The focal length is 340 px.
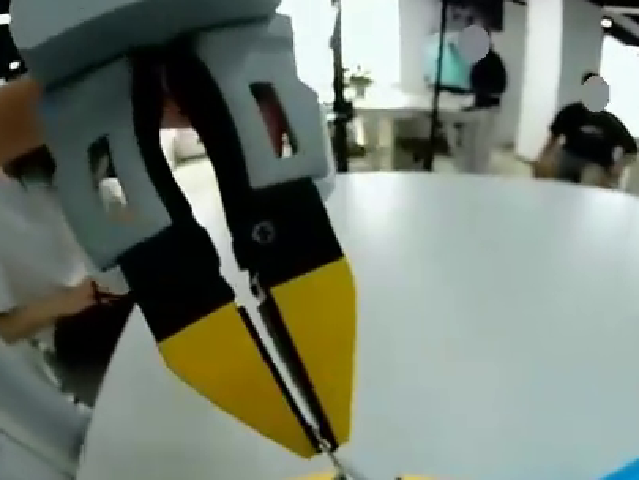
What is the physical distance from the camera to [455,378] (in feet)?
0.716

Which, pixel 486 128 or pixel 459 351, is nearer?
pixel 459 351

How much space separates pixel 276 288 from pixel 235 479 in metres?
0.163

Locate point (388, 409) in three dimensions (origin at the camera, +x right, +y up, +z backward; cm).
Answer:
(4.6, -11.4, -20.2)

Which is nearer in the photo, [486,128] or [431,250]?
[431,250]

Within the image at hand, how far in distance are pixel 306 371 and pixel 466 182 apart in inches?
24.36

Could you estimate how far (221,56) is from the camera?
0.270 ft

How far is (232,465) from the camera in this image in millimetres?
172

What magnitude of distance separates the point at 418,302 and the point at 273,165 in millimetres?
252

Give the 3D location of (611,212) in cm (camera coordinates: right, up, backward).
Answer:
(60.8, 10.0, -51.6)

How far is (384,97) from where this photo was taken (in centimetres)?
248.5

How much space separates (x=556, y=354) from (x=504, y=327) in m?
0.056

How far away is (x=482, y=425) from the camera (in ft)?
0.589

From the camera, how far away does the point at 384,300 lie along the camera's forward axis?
1.001ft

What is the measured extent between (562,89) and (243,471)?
394.1 centimetres

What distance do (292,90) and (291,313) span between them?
62mm

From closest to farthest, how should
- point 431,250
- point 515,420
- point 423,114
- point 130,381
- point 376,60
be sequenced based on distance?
point 515,420, point 130,381, point 431,250, point 423,114, point 376,60

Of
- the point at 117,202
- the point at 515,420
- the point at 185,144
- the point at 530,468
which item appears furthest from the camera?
the point at 185,144

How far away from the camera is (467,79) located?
141.2 cm

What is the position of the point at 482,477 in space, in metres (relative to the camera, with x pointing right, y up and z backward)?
(0.096, -0.140, -0.146)

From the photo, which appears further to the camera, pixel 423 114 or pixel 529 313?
pixel 423 114

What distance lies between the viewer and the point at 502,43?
3.084 metres

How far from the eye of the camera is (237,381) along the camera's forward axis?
71 mm
